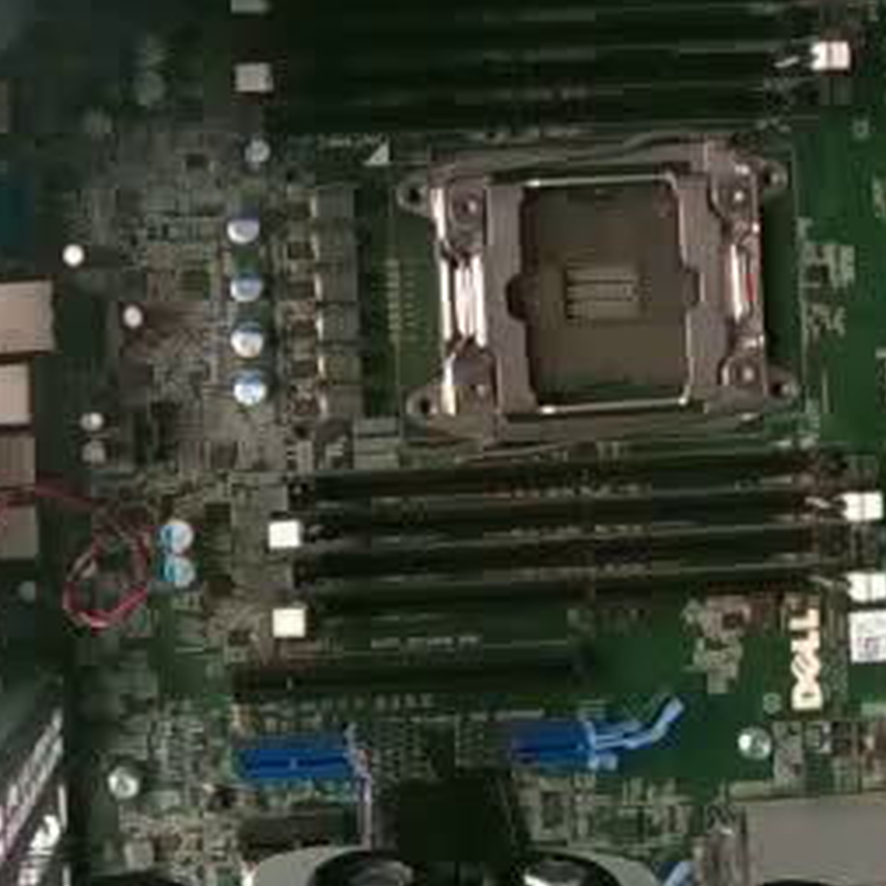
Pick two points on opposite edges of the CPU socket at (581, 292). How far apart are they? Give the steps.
True size ≈ 8.2 cm
Opposite edges: (444, 299), (759, 283)
Size in the image = √((759 − 444)² + (299 − 283)²) = 315 px
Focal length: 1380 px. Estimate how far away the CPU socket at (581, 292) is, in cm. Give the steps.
Distance from the camera = focal length × true size ÷ size in the image = 1380 × 8.2 ÷ 315 = 35.9 cm
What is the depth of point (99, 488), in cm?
35.8
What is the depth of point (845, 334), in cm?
36.5
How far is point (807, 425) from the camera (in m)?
0.364
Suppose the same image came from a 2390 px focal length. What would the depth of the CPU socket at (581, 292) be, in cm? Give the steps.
Distance from the camera = focal length × true size ÷ size in the image = 2390 × 8.2 ÷ 315 = 62.2 cm
